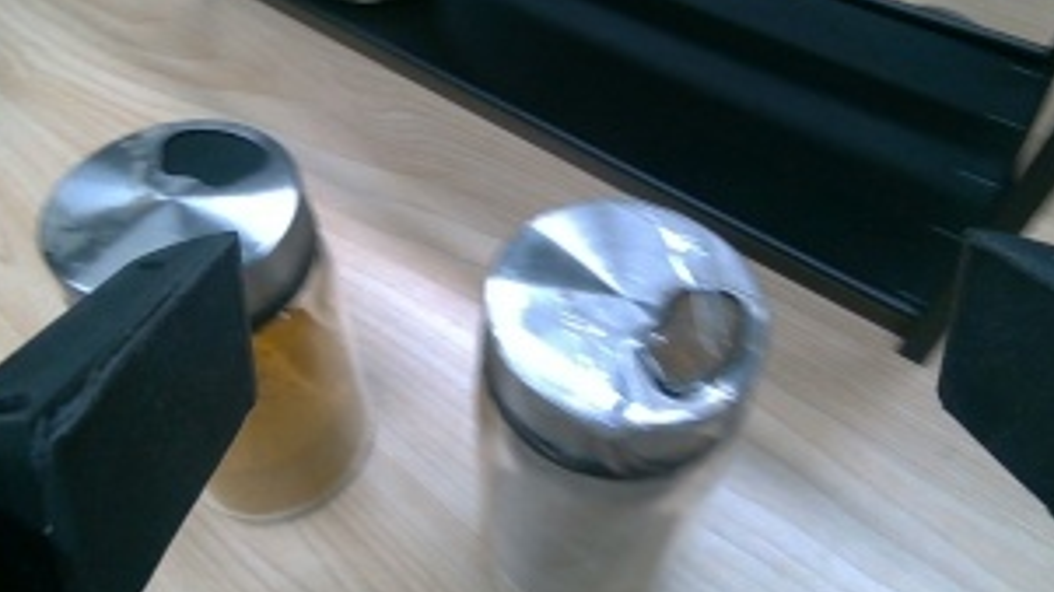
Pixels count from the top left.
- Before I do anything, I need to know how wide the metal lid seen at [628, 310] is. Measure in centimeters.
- 5.1 cm
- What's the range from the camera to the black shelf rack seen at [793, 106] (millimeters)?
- 331 mm
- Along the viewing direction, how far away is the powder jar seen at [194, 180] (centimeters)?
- 15.3 cm
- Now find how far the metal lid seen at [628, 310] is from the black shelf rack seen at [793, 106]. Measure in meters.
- 0.223 m
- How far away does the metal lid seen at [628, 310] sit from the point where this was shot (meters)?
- 0.141 m
